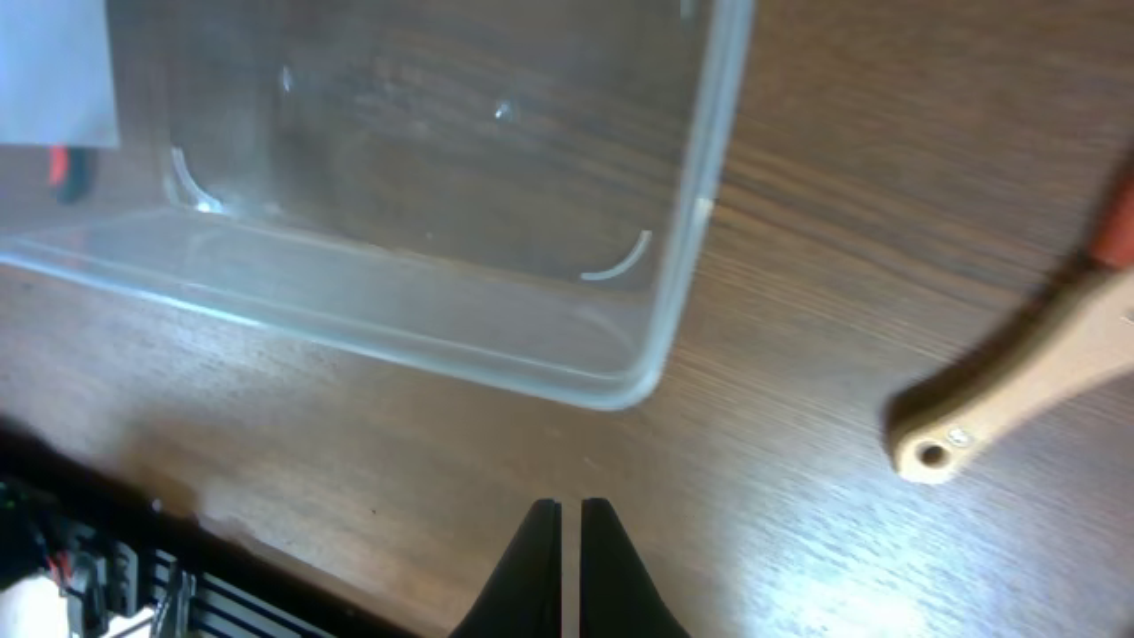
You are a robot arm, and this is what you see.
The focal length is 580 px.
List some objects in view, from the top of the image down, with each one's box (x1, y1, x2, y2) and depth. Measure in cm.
1. clear plastic bin: [0, 0, 753, 409], 28.2 cm
2. red and black object: [48, 145, 94, 204], 35.3 cm
3. wooden handle brush: [891, 184, 1134, 484], 22.2 cm

